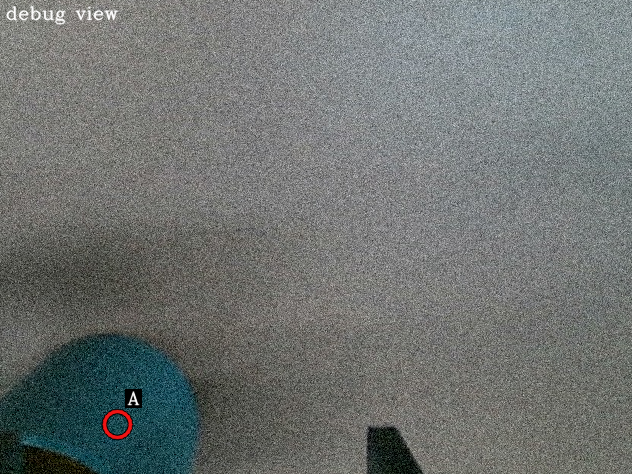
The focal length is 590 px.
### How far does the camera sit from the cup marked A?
approximately 0.179 meters

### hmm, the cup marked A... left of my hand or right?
left

